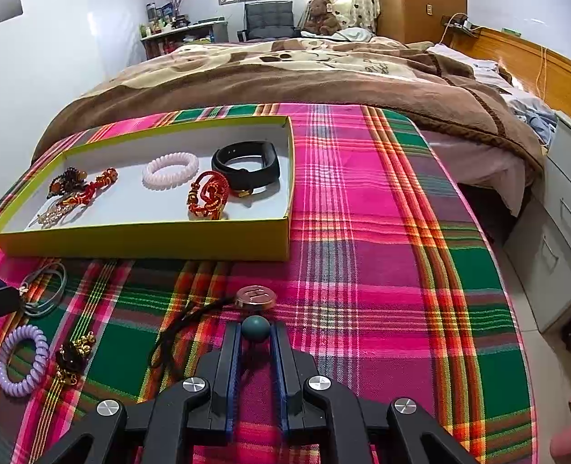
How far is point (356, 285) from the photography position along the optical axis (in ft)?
0.493

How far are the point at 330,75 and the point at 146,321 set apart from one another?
825 millimetres

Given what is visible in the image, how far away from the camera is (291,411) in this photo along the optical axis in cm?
6.4

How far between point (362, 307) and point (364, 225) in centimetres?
6.4

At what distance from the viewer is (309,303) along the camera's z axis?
143 mm

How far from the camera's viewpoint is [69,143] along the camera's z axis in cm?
35.6

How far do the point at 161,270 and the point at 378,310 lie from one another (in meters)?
0.129

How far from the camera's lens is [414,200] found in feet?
0.676

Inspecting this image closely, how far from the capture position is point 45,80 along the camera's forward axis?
103.4 cm

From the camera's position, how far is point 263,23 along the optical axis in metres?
2.114

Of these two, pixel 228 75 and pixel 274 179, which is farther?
pixel 228 75

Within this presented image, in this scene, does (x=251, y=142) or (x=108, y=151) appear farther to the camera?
(x=108, y=151)

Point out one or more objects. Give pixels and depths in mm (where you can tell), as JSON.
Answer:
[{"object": "yellow tray", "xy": [146, 241], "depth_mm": 152}, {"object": "black cord necklace", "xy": [166, 341]}, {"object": "plaid cloth", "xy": [369, 273], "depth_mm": 156}]

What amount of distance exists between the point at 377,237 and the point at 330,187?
6.3 cm

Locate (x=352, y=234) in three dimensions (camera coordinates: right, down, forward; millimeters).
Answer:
(43, 1, 178)

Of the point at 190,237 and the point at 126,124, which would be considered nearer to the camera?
the point at 190,237

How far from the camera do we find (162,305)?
0.142 meters

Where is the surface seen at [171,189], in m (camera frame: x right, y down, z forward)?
(-0.094, -0.037, 0.220)
